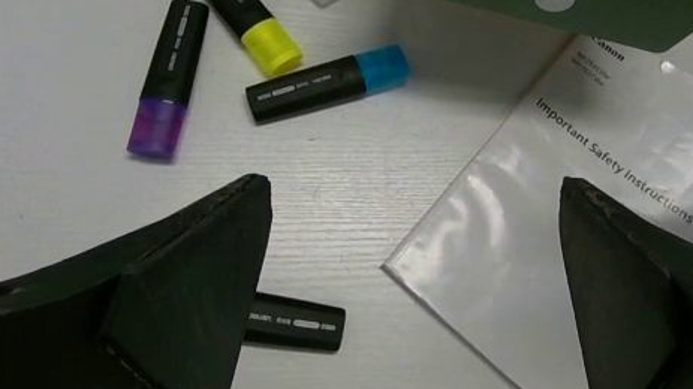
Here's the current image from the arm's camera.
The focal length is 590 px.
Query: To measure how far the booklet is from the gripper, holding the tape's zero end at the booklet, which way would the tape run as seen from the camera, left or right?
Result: left
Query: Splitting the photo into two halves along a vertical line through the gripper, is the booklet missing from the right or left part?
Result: left
